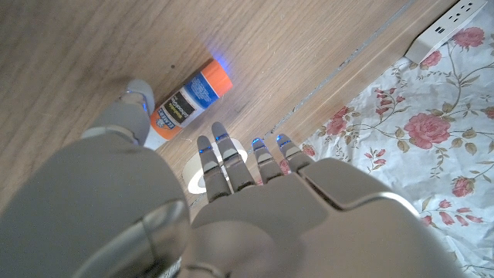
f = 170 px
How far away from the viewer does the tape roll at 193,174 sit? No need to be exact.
It's about 25 centimetres away.
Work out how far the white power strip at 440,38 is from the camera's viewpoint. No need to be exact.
42 centimetres or so.
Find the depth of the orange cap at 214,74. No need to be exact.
Roughly 15 centimetres.
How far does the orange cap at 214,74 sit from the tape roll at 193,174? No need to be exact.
About 15 centimetres, straight-line.
